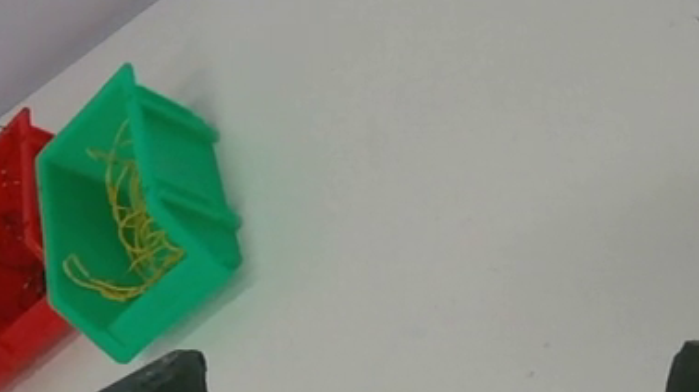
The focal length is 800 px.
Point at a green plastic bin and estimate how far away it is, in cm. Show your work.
Position in the image: (134, 117)
Opposite edges: (52, 303), (215, 132)
Size in pixels = √((215 - 52)² + (303 - 132)²) = 236 px
Real size ≈ 17.5 cm
Distance = focal length × real size / size in pixels = 800 × 17.5 / 236 = 59.3 cm
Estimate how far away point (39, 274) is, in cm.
68.9
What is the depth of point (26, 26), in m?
0.788
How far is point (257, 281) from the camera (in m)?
0.553
